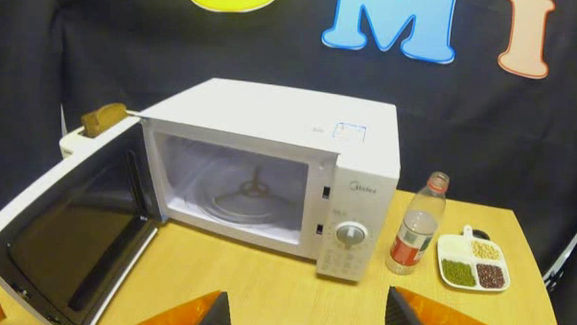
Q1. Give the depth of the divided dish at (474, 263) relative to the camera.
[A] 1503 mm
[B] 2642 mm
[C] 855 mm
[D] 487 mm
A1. D

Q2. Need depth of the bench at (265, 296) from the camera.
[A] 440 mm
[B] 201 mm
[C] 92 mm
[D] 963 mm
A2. A

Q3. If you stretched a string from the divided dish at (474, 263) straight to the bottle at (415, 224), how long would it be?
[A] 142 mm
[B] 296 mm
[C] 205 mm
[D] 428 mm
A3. C

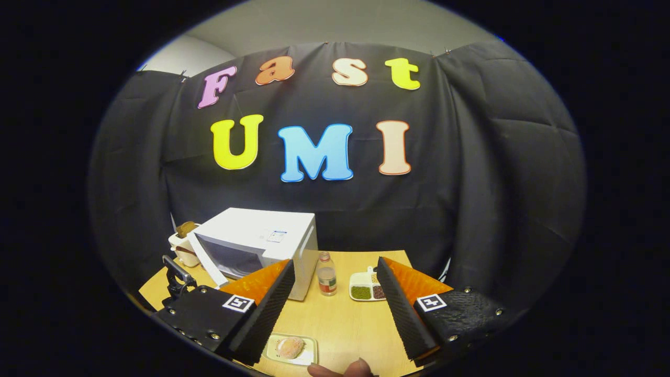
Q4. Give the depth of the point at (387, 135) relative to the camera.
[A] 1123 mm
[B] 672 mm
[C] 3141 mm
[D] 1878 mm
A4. B

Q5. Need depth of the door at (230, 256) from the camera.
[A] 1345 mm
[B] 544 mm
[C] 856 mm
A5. B

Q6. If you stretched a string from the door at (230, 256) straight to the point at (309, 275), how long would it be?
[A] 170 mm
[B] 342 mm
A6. B

